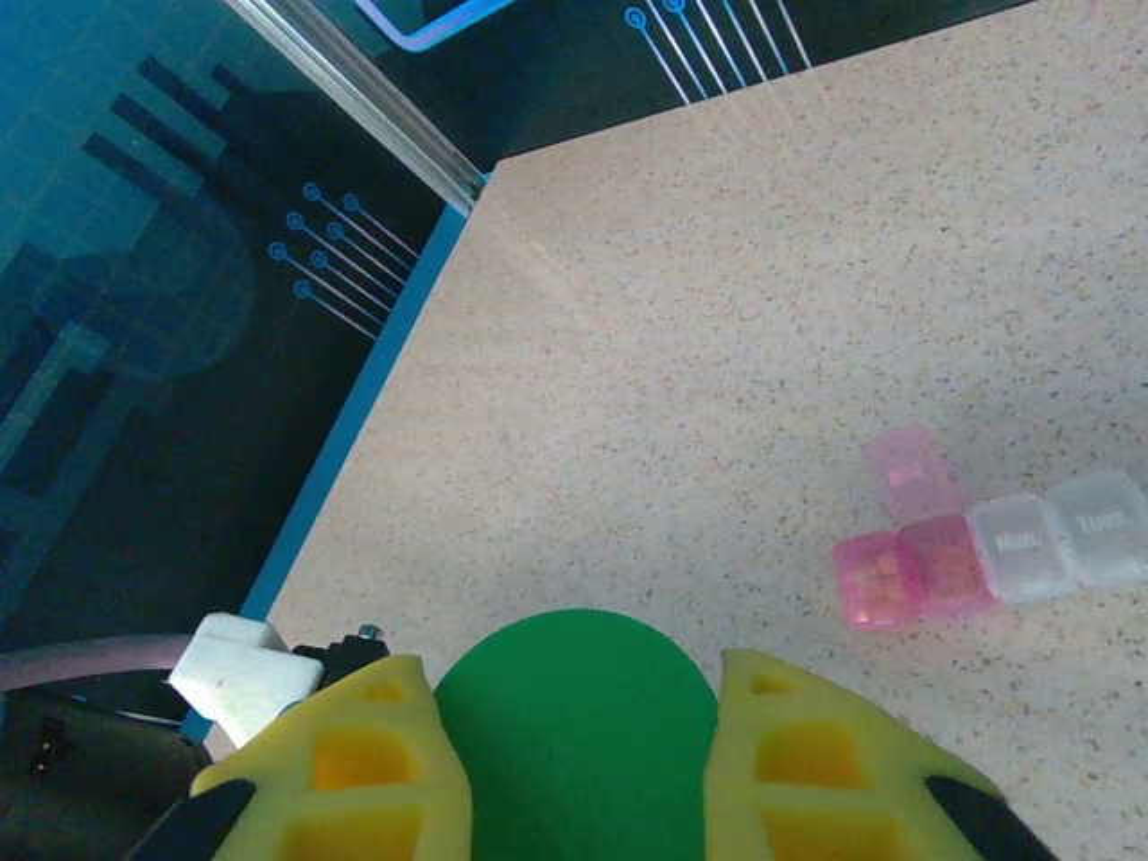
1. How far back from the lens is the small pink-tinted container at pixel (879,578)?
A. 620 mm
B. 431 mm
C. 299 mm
C.
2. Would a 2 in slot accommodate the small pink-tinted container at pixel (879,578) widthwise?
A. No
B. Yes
B.
